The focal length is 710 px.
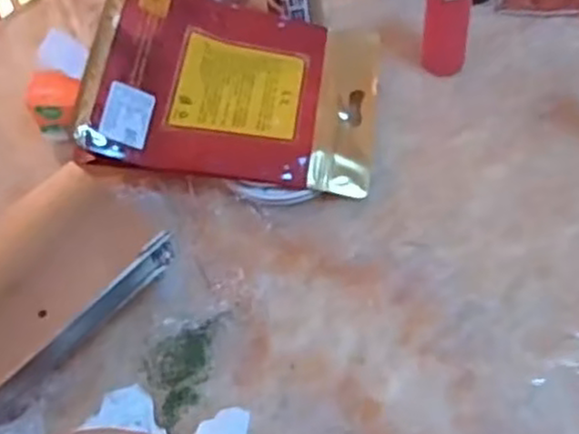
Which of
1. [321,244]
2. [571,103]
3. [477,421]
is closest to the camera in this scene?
[477,421]

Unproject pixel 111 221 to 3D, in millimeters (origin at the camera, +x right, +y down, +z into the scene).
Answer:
(-197, 5, 807)

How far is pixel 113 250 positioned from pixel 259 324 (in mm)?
195

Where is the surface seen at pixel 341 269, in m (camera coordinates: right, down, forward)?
(0.057, 0.056, 0.763)

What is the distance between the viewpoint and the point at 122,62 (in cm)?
82.3

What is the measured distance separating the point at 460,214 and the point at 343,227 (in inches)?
5.15

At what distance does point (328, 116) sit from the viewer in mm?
836

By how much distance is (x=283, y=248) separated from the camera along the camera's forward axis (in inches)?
30.96

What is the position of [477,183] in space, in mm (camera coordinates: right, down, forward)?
(218, -39, 814)

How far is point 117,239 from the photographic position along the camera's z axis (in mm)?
810

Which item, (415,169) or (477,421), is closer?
(477,421)

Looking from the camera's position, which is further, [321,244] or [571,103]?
[571,103]

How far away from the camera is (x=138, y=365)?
721 millimetres

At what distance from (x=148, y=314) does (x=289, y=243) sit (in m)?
0.168

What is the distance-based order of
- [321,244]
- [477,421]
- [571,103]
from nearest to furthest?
[477,421], [321,244], [571,103]

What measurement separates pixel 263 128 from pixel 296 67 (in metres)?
0.108

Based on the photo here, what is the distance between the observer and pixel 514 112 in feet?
2.864

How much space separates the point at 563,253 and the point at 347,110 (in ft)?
0.964

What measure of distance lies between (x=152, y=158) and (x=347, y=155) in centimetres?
21.8

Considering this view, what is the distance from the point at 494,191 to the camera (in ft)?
2.636

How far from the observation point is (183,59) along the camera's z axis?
85.9cm

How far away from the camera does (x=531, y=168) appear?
2.686 feet
